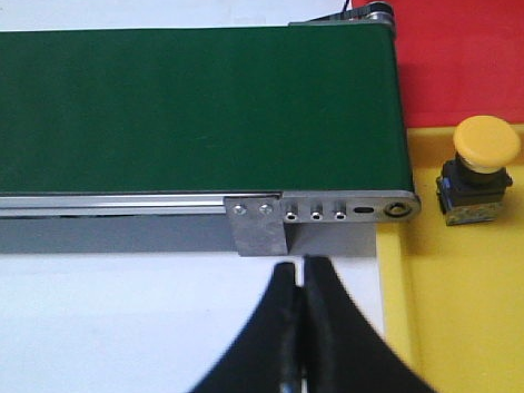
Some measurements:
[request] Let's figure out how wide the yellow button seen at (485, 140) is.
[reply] About 3.6 centimeters
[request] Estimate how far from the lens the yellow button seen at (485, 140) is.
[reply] About 32.1 centimeters
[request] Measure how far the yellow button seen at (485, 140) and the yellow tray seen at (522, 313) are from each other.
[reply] About 10.8 centimeters
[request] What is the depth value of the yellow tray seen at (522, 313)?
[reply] About 33.3 centimeters
